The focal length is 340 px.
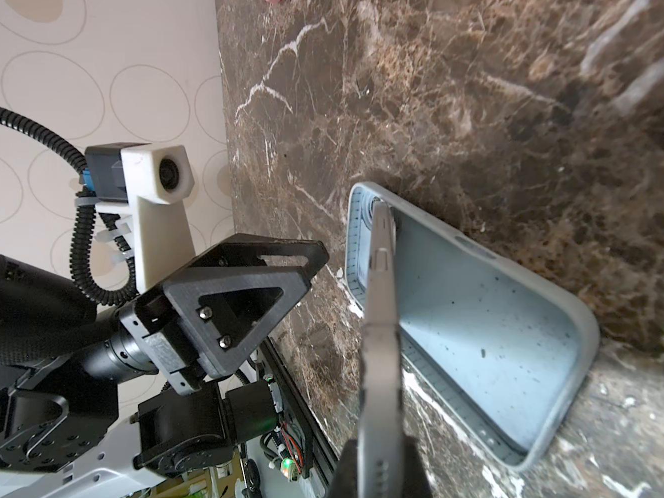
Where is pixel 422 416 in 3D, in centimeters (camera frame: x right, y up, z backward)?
(5.4, -9.2, -18.7)

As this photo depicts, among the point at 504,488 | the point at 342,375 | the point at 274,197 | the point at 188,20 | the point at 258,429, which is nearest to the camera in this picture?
the point at 504,488

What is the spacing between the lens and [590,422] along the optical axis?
0.328 ft

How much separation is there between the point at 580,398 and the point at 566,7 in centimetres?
11.9

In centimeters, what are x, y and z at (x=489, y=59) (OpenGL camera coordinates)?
(6.1, 6.8, -12.4)

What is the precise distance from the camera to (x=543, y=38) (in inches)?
4.10

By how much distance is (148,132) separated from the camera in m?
0.59

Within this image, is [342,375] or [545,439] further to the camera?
[342,375]

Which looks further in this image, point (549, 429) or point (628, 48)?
point (549, 429)

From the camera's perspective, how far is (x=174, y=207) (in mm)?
239

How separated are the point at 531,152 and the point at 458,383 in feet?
0.34

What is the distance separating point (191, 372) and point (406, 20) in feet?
0.73

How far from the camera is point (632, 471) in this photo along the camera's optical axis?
0.09m

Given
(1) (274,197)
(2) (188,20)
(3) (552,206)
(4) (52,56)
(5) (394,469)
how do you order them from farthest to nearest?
1. (2) (188,20)
2. (4) (52,56)
3. (1) (274,197)
4. (3) (552,206)
5. (5) (394,469)

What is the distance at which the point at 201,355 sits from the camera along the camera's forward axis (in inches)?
8.64

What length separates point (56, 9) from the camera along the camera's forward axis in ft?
1.69

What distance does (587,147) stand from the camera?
0.09m

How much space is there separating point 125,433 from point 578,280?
1.450 ft

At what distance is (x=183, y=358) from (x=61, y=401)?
0.11 metres

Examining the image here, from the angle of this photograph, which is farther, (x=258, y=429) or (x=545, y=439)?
(x=258, y=429)

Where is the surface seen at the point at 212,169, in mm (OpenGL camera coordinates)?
(-204, 129, -638)

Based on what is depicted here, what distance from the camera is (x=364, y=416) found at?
2.40 inches
